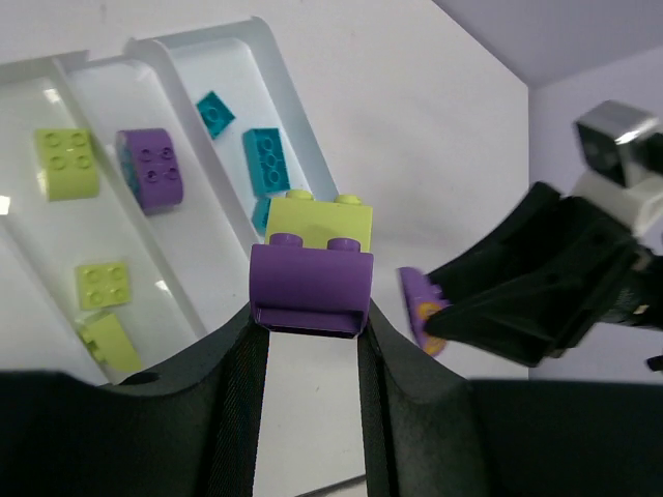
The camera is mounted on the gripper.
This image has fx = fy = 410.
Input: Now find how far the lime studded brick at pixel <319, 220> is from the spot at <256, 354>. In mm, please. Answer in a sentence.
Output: The straight-line distance between the spot at <256, 354> and the lime studded brick at pixel <319, 220> is 42 millimeters.
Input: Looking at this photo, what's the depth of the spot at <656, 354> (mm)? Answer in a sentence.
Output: The z-distance from the camera to the spot at <656, 354> is 684 millimeters.
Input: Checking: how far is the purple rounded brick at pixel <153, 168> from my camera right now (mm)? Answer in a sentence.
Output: In camera coordinates, the purple rounded brick at pixel <153, 168> has a depth of 306 millimeters.
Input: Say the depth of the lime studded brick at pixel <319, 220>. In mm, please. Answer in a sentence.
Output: In camera coordinates, the lime studded brick at pixel <319, 220> has a depth of 118 millimeters.
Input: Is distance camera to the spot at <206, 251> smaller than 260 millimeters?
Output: no
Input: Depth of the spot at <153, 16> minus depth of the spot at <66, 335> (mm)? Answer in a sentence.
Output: The depth gap between the spot at <66, 335> and the farther spot at <153, 16> is 57 millimeters.
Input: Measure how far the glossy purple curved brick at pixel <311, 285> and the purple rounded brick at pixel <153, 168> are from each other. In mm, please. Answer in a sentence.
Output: A straight line from the glossy purple curved brick at pixel <311, 285> to the purple rounded brick at pixel <153, 168> would be 250 millimeters long.
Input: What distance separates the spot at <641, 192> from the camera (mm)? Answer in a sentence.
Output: The camera sees the spot at <641, 192> at a depth of 236 millimeters.
